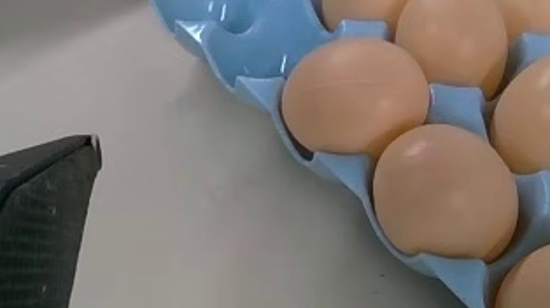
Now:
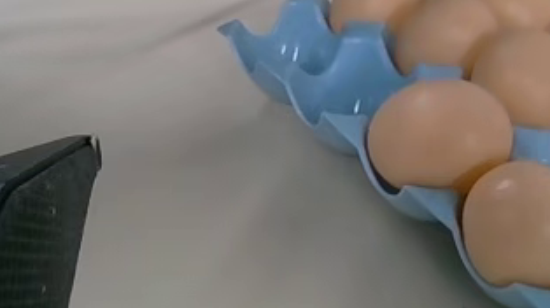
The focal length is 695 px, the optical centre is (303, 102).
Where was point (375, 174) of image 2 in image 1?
[291, 138]
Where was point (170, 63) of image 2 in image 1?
[98, 25]
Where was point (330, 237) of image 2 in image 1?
[250, 204]
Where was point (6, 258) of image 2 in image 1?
on the gripper
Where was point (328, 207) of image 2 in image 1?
[251, 172]
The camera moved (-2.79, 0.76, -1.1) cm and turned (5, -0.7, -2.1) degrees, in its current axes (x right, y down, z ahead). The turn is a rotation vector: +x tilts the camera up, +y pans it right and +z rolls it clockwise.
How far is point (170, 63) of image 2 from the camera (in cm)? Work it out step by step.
Same point in image 1: (98, 25)
Lens distortion: small
Without the rotation = (98, 25) rotated by (-5, 0.7, 2.1) degrees = (110, 79)
Disparity in x = 110 − 170 = -60 px
Pixels from centre = 110 − 303 = -193 px
Depth = (focal length × move right − pixels from centre × move ahead) ÷ disparity = (695 × (-2.79) − (-193) × (-1.1)) ÷ (-60) = (-1939.05 − 212.3) ÷ (-60) = -2151.35 ÷ (-60) = 35.9 cm
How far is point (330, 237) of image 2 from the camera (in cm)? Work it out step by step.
Same point in image 1: (250, 204)
Lens distortion: small
Without the rotation = (250, 204) rotated by (-5, 0.7, 2.1) degrees = (253, 265)
Disparity in x = 253 − 330 = -77 px
Pixels from centre = 253 − 303 = -50 px
Depth = (focal length × move right − pixels from centre × move ahead) ÷ disparity = (695 × (-2.79) − (-50) × (-1.1)) ÷ (-77) = (-1939.05 − 55) ÷ (-77) = -1994.05 ÷ (-77) = 25.9 cm
